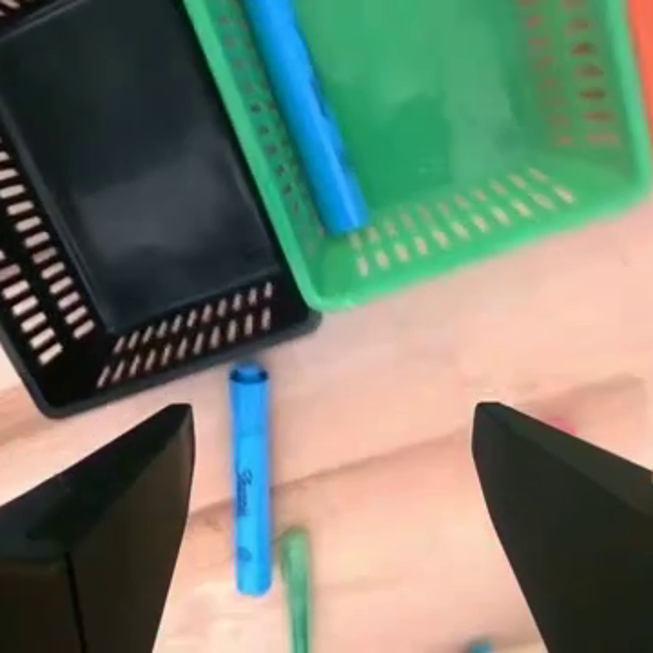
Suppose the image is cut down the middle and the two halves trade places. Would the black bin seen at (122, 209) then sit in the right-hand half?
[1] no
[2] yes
[2] yes

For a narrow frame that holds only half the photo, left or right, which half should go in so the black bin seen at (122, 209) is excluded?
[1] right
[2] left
[1] right

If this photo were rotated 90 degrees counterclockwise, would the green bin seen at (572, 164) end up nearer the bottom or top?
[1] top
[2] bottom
[1] top

